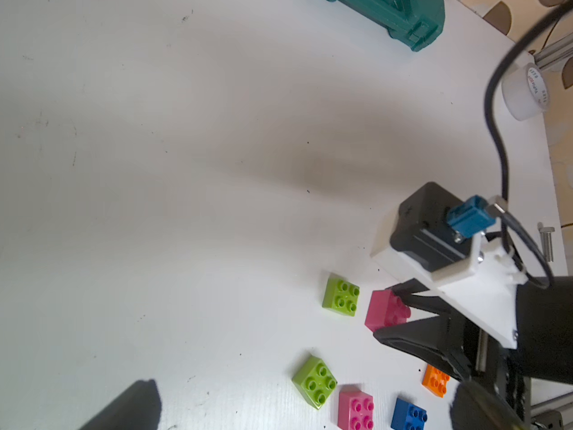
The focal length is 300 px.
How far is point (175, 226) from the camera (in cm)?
26.9
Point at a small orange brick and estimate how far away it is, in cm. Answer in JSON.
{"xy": [440, 389], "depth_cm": 38.4}
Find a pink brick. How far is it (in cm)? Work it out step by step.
Pixel: (356, 402)
Endpoints: (338, 411), (373, 412)
Size in pixels = √((373 - 338)² + (412 - 411)²) = 35 px
Actual size ≈ 3.7 cm
Distance from the camera = focal length × actual size / size in pixels = 300 × 3.7 / 35 = 31.7 cm
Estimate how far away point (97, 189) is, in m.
0.245
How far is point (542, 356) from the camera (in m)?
0.168
